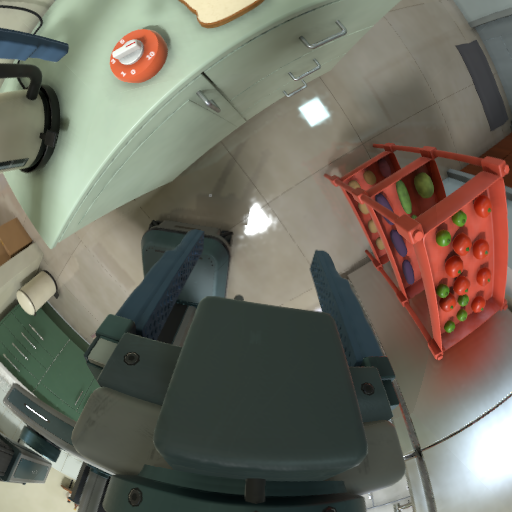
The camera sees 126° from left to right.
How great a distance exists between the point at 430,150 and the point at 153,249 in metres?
1.218

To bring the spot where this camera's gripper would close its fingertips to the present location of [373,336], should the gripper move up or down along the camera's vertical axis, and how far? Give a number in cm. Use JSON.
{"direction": "down", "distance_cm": 4.0}

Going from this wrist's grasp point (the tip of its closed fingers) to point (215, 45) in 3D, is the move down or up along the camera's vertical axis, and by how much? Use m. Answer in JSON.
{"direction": "up", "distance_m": 0.282}

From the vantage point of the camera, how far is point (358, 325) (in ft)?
0.311

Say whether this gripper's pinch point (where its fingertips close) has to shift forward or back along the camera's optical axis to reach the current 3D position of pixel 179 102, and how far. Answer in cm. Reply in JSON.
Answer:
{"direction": "forward", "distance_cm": 13.8}

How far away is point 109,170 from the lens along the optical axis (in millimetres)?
343

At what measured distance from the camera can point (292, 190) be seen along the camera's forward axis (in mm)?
1150

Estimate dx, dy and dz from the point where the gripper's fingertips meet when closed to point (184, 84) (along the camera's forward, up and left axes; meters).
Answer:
(0.089, 0.240, 0.104)

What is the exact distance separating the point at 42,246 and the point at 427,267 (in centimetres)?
241.2

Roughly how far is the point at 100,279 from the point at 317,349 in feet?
6.175

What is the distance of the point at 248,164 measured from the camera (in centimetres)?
109.9

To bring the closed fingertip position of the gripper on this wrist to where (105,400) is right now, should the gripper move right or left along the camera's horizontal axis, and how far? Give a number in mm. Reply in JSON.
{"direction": "left", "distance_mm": 37}

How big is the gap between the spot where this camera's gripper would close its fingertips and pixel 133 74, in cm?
29.6

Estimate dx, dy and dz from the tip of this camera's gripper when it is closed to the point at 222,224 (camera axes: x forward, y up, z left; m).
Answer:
(1.085, 0.168, 0.185)

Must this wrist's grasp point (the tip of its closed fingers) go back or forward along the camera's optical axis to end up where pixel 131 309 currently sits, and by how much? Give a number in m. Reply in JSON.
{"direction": "back", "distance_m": 0.087}

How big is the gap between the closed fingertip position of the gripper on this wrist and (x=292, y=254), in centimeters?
116.7

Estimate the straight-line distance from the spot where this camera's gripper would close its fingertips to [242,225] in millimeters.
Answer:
1097

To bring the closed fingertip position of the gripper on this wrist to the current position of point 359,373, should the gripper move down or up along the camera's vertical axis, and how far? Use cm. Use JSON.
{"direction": "down", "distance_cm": 4.0}

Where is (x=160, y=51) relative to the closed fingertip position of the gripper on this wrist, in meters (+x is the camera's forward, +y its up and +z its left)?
(0.036, 0.267, 0.129)

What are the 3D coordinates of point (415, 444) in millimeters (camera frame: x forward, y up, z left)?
(430, -591, -500)
